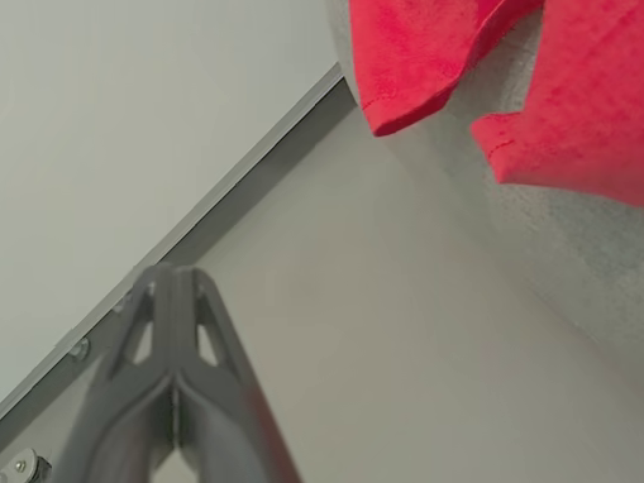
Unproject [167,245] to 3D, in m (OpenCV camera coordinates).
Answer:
(-0.188, 0.006, 0.759)

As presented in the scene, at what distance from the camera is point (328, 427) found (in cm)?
59.8

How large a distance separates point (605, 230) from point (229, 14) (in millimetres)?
487

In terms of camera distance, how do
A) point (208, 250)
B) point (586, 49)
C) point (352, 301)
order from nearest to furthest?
point (586, 49) < point (352, 301) < point (208, 250)

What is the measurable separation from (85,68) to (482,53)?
45.8 cm

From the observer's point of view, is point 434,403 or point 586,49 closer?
point 586,49

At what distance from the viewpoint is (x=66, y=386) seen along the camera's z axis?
0.85 metres

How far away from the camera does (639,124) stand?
0.17 meters

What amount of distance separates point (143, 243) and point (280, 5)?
12.42 inches

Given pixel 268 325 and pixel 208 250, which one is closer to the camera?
pixel 268 325

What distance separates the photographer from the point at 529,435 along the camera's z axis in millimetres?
509

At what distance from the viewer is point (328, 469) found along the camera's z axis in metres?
0.58

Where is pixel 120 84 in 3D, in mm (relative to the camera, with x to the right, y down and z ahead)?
(-203, -163, 613)

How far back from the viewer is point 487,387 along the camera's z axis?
54.1cm

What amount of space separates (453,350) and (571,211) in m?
0.34

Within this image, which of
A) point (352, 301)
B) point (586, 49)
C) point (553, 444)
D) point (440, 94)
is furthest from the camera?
point (352, 301)

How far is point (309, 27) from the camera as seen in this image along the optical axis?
0.68m

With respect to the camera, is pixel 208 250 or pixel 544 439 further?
pixel 208 250

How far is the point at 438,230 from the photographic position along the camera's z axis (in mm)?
635

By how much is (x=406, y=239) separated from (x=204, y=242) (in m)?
0.29

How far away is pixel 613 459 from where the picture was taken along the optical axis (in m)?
0.47

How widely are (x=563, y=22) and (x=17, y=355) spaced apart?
759 millimetres

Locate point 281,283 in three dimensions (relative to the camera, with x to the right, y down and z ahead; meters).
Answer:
(-0.045, 0.048, 0.715)
